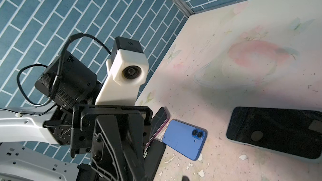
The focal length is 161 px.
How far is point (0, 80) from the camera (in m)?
0.596
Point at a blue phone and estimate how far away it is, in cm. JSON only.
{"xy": [184, 139], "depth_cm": 42.0}
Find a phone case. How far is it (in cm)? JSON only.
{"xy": [278, 132], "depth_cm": 26.7}
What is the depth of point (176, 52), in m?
0.709
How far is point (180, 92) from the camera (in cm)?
54.6
